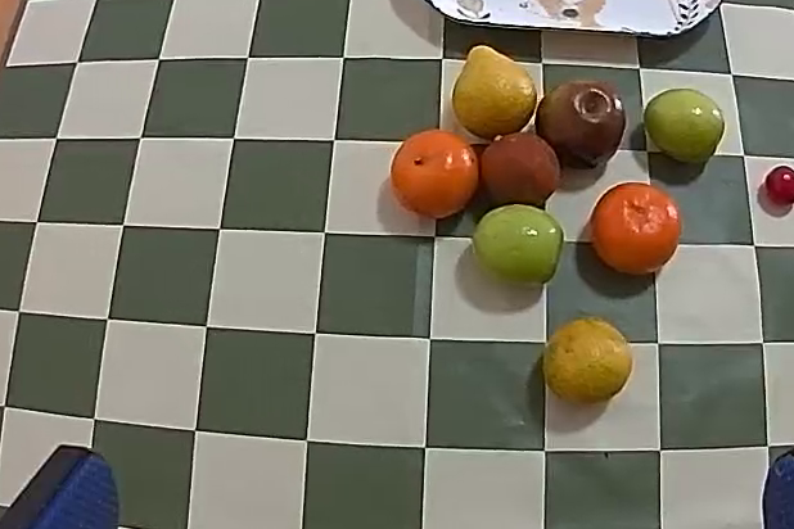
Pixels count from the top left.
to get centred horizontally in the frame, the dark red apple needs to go left.
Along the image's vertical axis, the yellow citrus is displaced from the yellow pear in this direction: down.
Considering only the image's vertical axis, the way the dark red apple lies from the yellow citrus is up.
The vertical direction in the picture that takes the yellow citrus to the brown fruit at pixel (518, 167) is up.
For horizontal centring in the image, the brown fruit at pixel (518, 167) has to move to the left.
